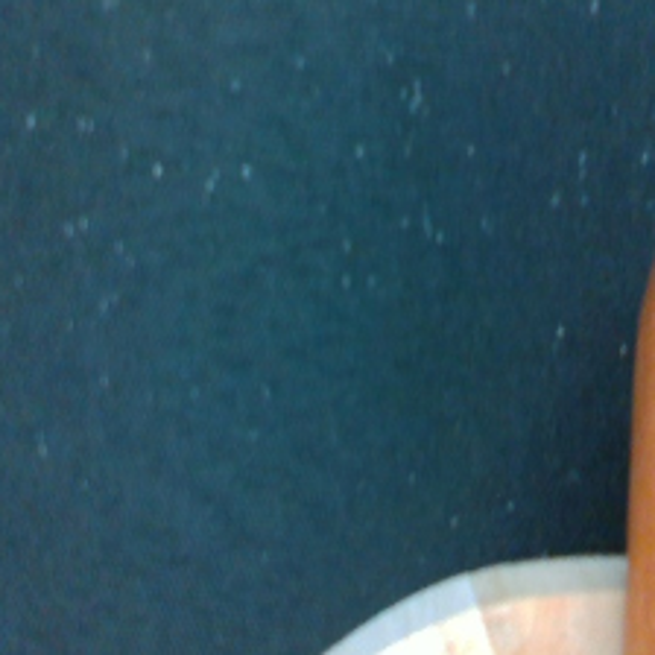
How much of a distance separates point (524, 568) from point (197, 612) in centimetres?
3.6

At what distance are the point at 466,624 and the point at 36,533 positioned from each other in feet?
0.159

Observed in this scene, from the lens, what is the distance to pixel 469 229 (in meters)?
0.080

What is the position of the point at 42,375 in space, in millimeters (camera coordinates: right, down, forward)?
(-33, 4, 82)

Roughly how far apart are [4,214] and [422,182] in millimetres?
47

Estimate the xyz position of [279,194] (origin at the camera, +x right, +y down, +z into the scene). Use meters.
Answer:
(-0.007, -0.010, 0.080)

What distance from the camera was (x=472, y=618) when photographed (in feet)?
0.234

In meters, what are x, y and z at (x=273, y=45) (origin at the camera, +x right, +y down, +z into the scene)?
(-0.007, -0.021, 0.080)

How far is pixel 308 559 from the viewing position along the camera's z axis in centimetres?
8.2

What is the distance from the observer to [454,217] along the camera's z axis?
8.0 centimetres

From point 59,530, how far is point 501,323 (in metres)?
0.052

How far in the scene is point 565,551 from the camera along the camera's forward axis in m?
0.081

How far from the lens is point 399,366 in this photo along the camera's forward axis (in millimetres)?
80

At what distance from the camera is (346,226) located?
0.263 ft

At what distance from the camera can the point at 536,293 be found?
0.080 metres

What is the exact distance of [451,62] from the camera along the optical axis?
0.079 metres
